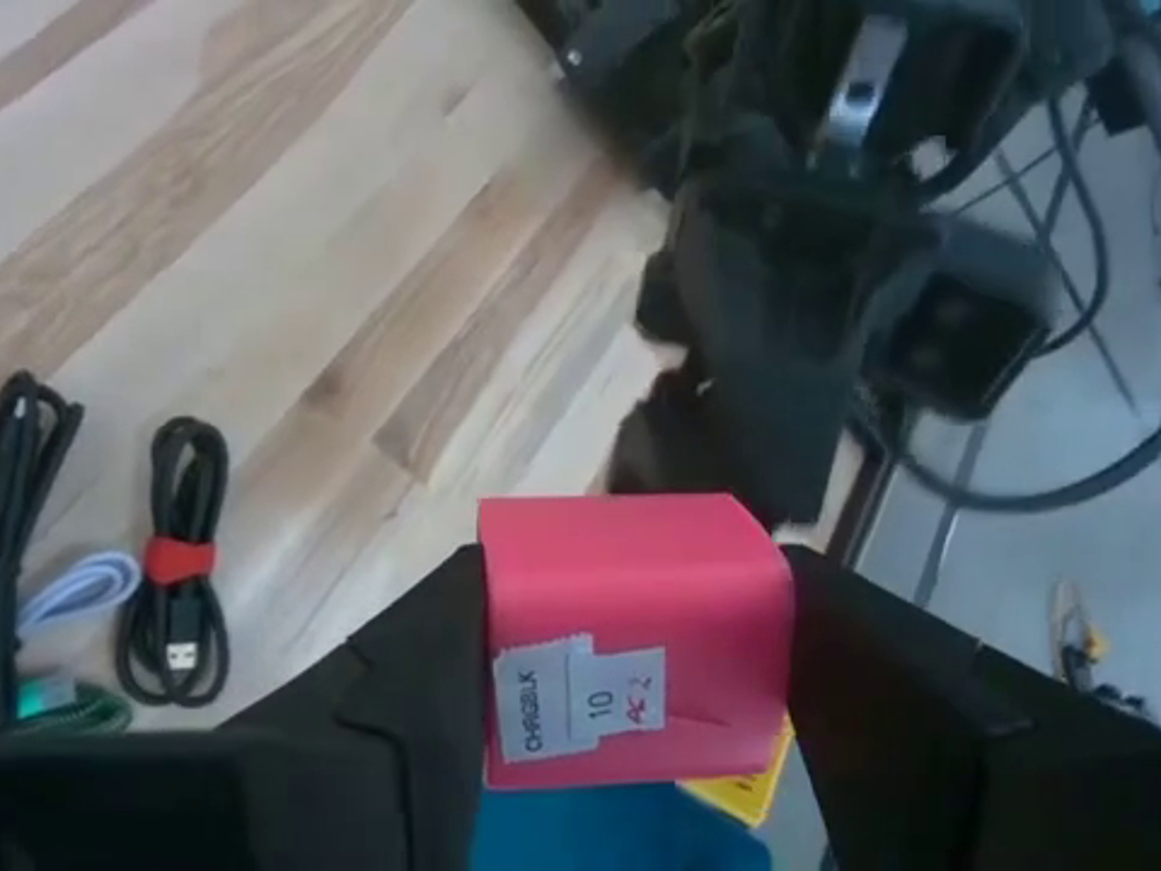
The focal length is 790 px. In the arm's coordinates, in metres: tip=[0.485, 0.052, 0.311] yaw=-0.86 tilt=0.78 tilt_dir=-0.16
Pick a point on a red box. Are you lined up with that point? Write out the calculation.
Red box: at (632, 615)
Where the gripper would land if it went straight down: (637, 577)
Error right in the image ≈ -0.010 m
Error up in the image ≈ -0.003 m
Image right, in the arm's axes = (cos(yaw), sin(yaw)) = (cos(-0.86), sin(-0.86)) = (0.652, -0.758)
Image up, in the arm's axes = (-sin(yaw), cos(yaw)) = (0.758, 0.652)
Move = error right * image right + error up * image up = -0.010 * (0.652, -0.758) + (-0.003) * (0.758, 0.652) = (-0.009, 0.006) m
Goal = tip + move = (0.485, 0.052) + (-0.009, 0.006) = (0.476, 0.058) m
Distance to move = sqrt((-0.009)^2 + 0.006^2) = 0.011 m
Lined up (within 0.02 m)? 0.011 < 0.02, so yes
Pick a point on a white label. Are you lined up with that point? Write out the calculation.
White label: at (581, 705)
Where the gripper would land if it went straight down: (637, 577)
Error right in the image ≈ -0.013 m
Error up in the image ≈ -0.015 m
Image right, in the arm's axes = (cos(yaw), sin(yaw)) = (cos(-0.86), sin(-0.86)) = (0.652, -0.758)
Image up, in the arm's axes = (-sin(yaw), cos(yaw)) = (0.758, 0.652)
Move = error right * image right + error up * image up = -0.013 * (0.652, -0.758) + (-0.015) * (0.758, 0.652) = (-0.020, 0.000) m
Goal = tip + move = (0.485, 0.052) + (-0.020, 0.000) = (0.465, 0.052) m
Distance to move = sqrt((-0.020)^2 + 0.000^2) = 0.02000 m
Lined up (within 0.02 m)? 0.02000 >= 0.02, so no
